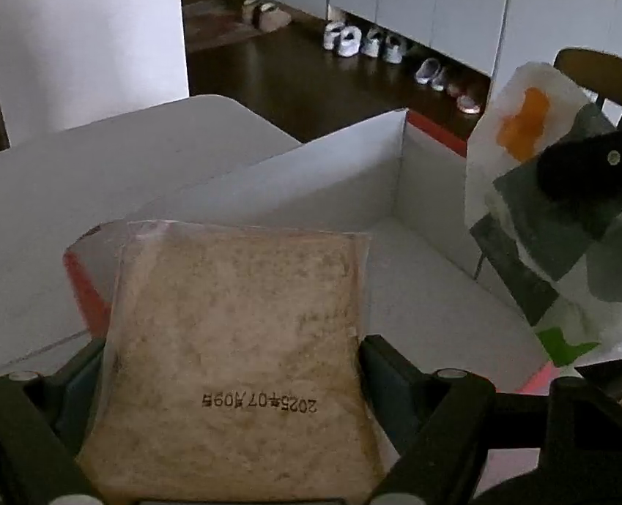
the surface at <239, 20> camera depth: 280.7cm.
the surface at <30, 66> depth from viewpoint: 110.5cm.
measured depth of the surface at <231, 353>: 14.7cm.
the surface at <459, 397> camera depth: 9.7cm.
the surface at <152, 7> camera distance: 122.0cm.
